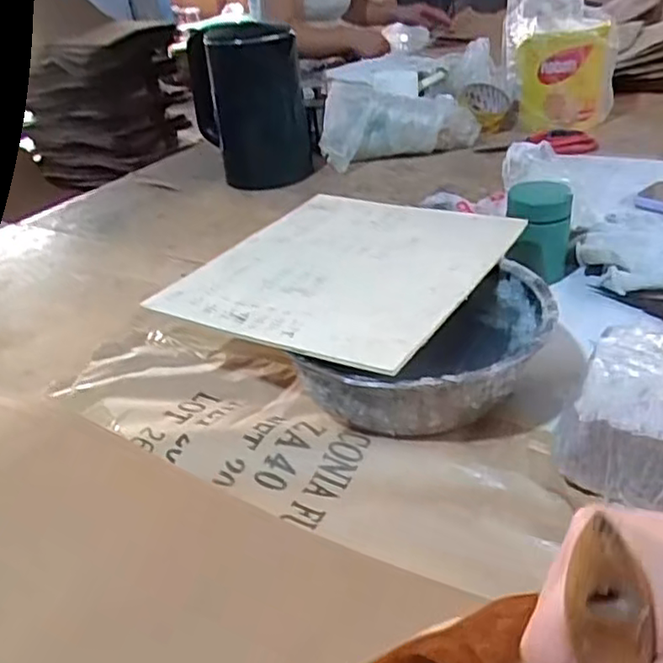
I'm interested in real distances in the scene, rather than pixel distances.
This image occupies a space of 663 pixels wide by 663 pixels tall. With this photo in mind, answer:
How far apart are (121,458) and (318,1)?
183.9 cm

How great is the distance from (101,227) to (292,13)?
1.433 meters

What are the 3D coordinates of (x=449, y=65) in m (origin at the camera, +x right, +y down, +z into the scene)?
(0.240, -0.540, 1.336)

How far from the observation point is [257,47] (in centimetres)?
98.3

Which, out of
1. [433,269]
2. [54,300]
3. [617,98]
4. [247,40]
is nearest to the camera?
[433,269]

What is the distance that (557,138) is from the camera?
111.9 centimetres

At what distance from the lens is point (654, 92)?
1318 mm

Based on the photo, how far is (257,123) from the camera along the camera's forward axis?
1.039 metres

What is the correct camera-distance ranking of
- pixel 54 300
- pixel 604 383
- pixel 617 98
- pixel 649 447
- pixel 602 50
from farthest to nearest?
pixel 617 98, pixel 602 50, pixel 54 300, pixel 604 383, pixel 649 447

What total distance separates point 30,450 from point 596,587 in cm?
38.3

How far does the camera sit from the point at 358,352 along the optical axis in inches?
17.86

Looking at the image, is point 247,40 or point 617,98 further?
point 617,98

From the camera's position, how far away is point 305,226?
0.678m

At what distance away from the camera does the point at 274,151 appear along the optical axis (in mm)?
1067

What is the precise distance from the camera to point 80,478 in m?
0.434

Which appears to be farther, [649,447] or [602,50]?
[602,50]

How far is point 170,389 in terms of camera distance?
0.580m

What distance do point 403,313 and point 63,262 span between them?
1.867 ft

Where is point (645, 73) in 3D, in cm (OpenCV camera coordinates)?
(62.8, -51.5, 131.7)

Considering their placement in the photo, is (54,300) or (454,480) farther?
(54,300)

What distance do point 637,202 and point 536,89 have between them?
0.429 m

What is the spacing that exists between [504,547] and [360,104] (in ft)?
2.785

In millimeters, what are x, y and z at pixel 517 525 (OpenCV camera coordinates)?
(117, 122, 414)
